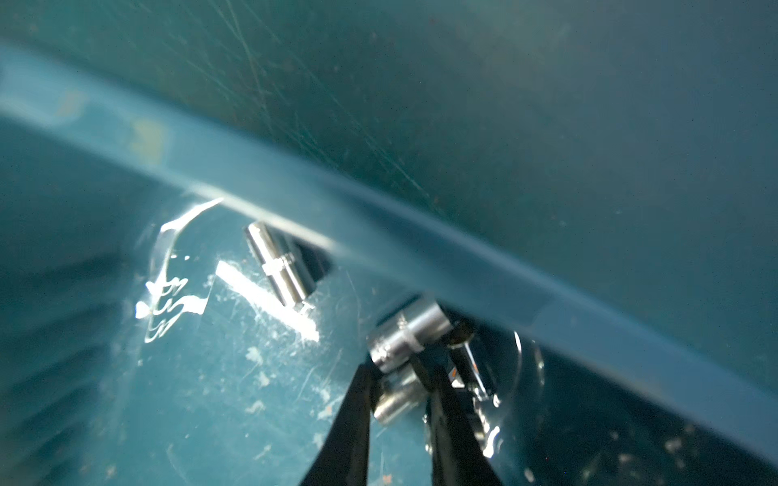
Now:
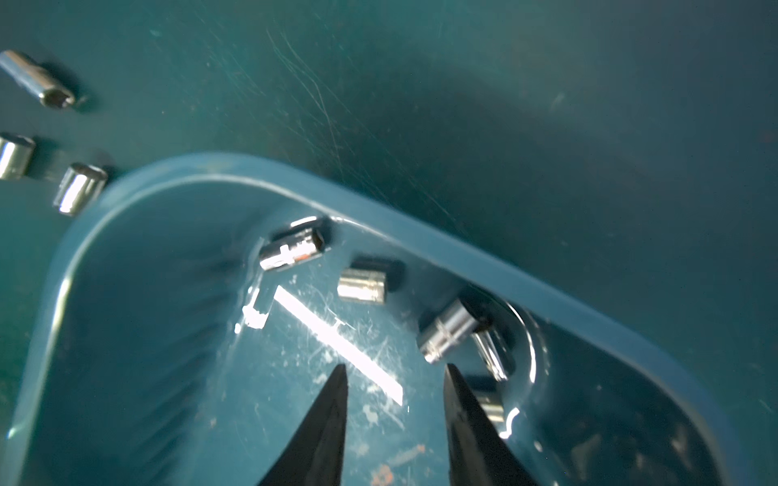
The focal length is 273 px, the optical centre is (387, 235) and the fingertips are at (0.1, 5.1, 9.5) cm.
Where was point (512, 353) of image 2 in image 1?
[496, 367]
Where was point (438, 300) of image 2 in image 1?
[404, 289]
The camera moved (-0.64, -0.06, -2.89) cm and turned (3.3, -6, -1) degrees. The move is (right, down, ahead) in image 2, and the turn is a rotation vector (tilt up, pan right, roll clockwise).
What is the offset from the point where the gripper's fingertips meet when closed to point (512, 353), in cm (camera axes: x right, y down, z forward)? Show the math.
Match in image 1: (496, 367)
Lens distortion: small
Corrected for the turn = (496, 367) rotated by (-3.3, 6, 1) degrees = (532, 397)
Disparity in y = 397 − 353 = 44 px
Pixels from centre = 397 − 235 = 162 px
Depth = (focal length × move down − pixels from centre × move ahead) ÷ disparity = (273 × (-0.06) − 162 × (-2.89)) ÷ 44 = (-16.38 − (-468.18)) ÷ 44 = 451.8 ÷ 44 = 10.3 cm
Right of the camera ≈ 4.7 cm
Down from the camera ≈ 4.2 cm
From the fingertips = (right, down, depth) − fingertips = (4.7, 4.2, 10.3) − (0.1, 5.1, 9.5) = (4.6, -0.9, 0.8) cm
Is that point where the fingertips would close? maybe
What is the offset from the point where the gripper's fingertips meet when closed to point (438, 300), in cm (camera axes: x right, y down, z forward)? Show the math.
Match in image 1: (404, 289)
Lens distortion: small
Corrected for the turn = (404, 289) rotated by (-3.3, 6, 1) degrees = (432, 307)
Disparity in y = 307 − 300 = 7 px, too small to triangulate
Depth by eye ≈ 11.6 cm
Right of the camera ≈ 2.2 cm
Down from the camera ≈ 2.6 cm
From the fingertips = (right, down, depth) − fingertips = (2.2, 2.6, 11.6) − (0.1, 5.1, 9.5) = (2.1, -2.5, 2.1) cm
Is that point where the fingertips would close? no
